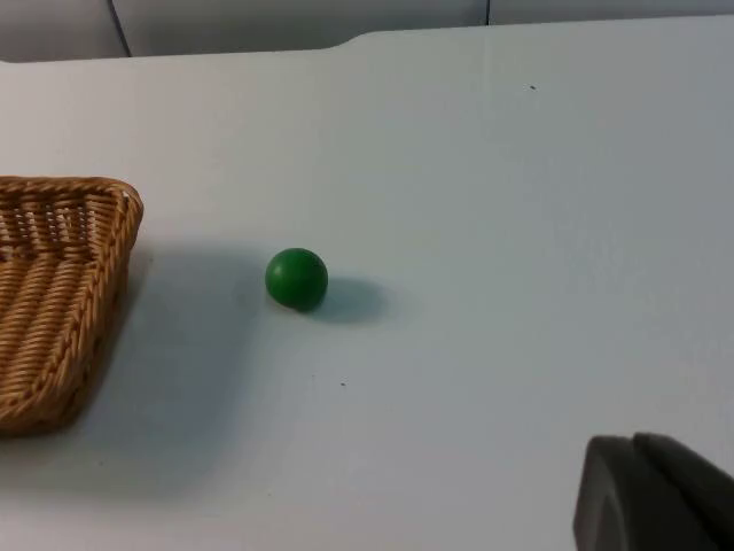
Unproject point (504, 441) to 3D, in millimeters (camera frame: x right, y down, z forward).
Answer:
(83, 88, 423)

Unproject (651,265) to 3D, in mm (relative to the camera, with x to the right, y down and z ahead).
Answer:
(207, -22, 509)

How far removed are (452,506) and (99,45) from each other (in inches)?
25.44

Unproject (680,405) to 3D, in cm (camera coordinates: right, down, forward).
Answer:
(19.3, 6.7, 43.2)

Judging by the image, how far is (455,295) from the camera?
502 mm

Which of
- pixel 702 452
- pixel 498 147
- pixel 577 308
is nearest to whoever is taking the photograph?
pixel 702 452

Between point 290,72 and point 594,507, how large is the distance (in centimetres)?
65.8

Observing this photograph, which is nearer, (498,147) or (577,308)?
(577,308)

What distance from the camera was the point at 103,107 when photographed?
26.96 inches

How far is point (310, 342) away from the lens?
48.1cm

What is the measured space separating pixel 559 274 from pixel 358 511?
0.227 metres

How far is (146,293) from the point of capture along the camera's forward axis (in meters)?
0.521

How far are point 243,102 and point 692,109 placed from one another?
0.411 metres

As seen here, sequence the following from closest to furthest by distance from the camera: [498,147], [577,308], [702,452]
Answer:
[702,452]
[577,308]
[498,147]

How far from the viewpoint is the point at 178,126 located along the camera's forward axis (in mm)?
658

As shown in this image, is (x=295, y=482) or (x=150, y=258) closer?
(x=295, y=482)

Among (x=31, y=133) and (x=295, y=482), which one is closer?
(x=295, y=482)

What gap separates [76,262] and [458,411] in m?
0.303

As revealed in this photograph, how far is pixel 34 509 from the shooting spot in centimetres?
41.3

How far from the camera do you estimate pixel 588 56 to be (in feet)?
2.275

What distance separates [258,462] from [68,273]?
0.214 metres

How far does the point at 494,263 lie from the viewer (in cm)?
52.0

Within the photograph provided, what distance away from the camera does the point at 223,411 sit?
449mm
